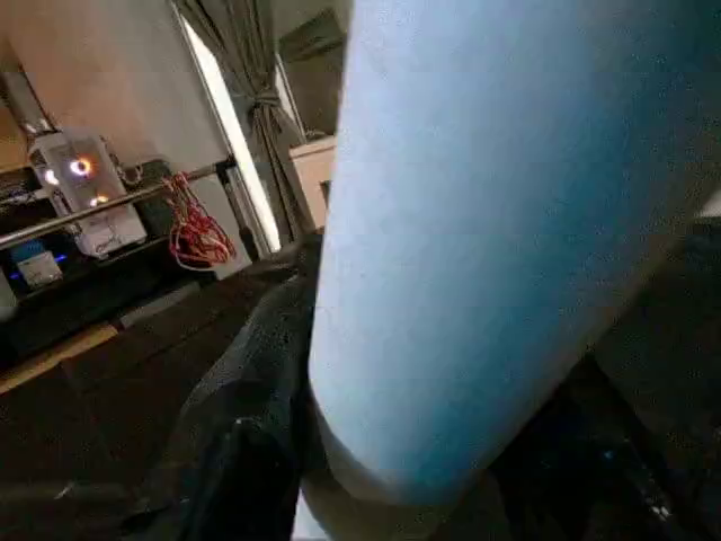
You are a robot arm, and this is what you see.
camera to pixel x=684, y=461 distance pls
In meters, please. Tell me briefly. Pixel x=684, y=461 lies at roughly 0.251 meters from the camera.
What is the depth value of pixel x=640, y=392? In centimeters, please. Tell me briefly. Relative to the camera, pixel x=640, y=392 sits at a depth of 31.1 centimeters.
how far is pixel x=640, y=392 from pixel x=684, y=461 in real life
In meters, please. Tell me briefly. The distance of pixel x=684, y=461 from pixel x=640, y=392 is about 0.066 meters.
